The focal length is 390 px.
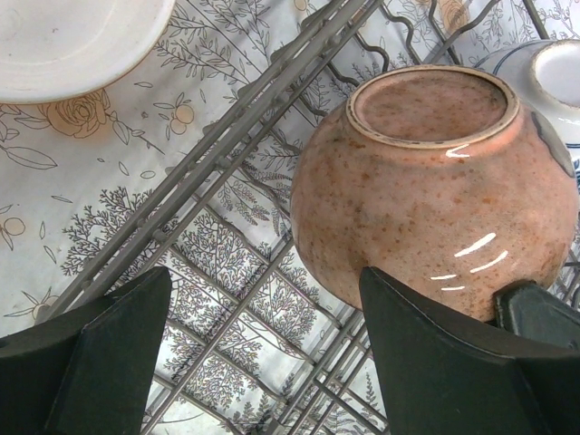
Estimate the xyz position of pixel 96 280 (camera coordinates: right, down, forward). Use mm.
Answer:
(-97, 32, 190)

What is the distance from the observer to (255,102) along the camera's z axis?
221 millimetres

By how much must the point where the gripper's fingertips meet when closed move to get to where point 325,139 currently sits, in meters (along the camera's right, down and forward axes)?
(0.024, -0.053, 0.017)

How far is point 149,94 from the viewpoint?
19.5 centimetres

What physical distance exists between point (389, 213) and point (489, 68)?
5.75 inches

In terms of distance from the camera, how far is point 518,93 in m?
0.217

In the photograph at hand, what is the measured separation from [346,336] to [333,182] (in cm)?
14.7

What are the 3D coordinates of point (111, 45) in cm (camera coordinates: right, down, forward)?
(-6.9, -6.7, 14.8)

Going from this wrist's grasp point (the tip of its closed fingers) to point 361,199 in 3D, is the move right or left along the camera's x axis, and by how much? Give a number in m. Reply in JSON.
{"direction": "right", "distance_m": 0.036}

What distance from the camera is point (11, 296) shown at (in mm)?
173

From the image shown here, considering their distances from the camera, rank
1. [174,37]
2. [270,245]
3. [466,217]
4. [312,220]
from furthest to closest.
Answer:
[270,245] → [174,37] → [312,220] → [466,217]

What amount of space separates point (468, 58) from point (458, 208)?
0.208m

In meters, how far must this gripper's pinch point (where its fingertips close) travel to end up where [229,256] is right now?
0.078

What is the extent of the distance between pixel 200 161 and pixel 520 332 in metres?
0.163

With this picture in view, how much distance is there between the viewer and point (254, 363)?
0.236 metres

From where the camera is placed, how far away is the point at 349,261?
0.158 meters

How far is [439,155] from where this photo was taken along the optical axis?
140mm

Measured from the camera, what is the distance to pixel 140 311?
0.365ft

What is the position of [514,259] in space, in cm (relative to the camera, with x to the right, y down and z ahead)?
(7.9, 1.5, 14.1)

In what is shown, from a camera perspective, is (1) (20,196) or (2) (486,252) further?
(1) (20,196)

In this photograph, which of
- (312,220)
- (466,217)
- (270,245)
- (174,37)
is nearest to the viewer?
(466,217)

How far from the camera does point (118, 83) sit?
0.187 m

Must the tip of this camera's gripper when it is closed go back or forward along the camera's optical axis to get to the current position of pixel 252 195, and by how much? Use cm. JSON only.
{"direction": "forward", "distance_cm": 7.7}

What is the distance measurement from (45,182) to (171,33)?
0.097 meters

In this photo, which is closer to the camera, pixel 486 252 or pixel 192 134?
pixel 486 252

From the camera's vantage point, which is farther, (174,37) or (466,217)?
(174,37)

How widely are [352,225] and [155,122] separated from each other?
115 millimetres
